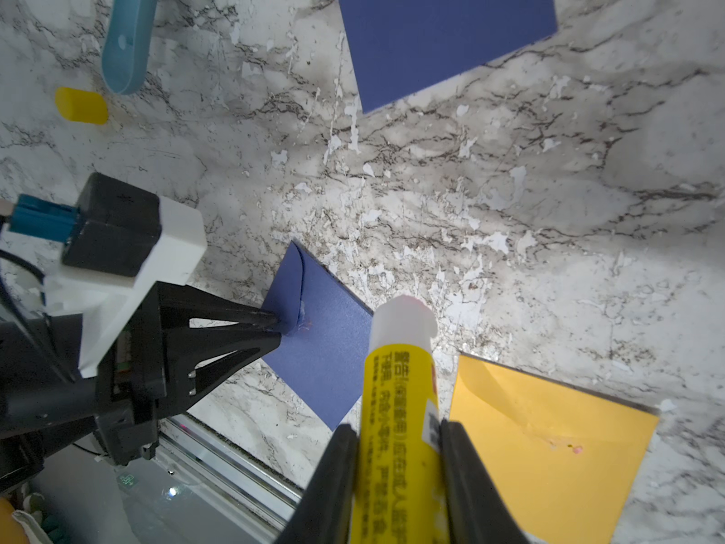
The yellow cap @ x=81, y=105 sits 290 mm from the camera.
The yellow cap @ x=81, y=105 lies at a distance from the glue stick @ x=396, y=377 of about 366 mm.
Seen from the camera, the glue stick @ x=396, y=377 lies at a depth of 83 mm.
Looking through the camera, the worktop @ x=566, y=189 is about 152 mm away.
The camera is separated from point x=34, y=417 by 163 mm.
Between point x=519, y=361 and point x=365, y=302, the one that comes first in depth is point x=519, y=361.
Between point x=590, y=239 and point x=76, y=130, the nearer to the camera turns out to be point x=590, y=239.
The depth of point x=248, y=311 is 235 mm.
